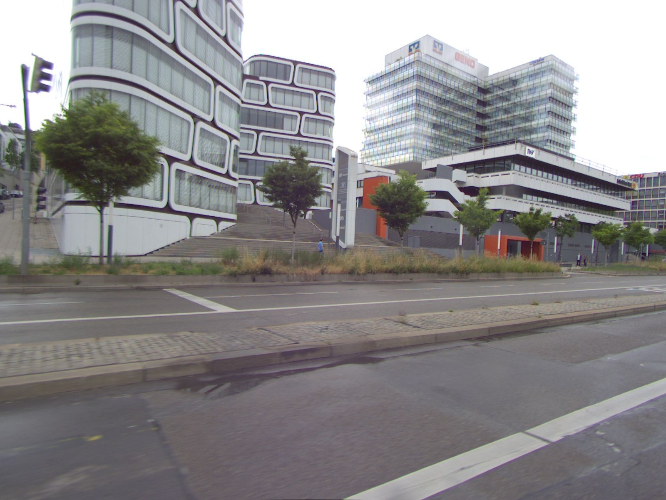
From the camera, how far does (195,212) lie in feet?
102

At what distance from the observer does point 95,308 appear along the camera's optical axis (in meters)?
9.40

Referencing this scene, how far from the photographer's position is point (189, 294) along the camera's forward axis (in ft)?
42.5

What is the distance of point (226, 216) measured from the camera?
3514 cm

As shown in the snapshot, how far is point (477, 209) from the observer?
2997 cm

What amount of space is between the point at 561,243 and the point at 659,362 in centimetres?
8463

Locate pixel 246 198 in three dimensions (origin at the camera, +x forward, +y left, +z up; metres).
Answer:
(59.74, 12.72, 7.31)

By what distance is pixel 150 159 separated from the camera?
15.8m

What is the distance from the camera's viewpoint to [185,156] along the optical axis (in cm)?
2929

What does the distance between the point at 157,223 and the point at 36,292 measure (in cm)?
1480

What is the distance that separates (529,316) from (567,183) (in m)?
78.2

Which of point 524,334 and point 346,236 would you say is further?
point 346,236

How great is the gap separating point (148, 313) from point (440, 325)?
6.32 metres

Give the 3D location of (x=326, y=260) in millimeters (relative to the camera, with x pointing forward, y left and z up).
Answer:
(21002, 382, -532)

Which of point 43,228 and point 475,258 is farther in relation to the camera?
point 43,228

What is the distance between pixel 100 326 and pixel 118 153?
954cm

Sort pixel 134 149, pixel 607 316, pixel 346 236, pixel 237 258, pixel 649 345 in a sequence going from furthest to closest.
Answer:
pixel 346 236 → pixel 237 258 → pixel 134 149 → pixel 607 316 → pixel 649 345

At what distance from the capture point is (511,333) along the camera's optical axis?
335 inches

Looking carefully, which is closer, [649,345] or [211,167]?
[649,345]

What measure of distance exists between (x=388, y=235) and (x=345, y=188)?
1783 cm

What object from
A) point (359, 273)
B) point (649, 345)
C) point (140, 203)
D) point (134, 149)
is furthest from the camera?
point (140, 203)

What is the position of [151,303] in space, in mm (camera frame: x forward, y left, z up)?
(10715, 4852, -1362)

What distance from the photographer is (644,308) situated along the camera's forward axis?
1278 cm
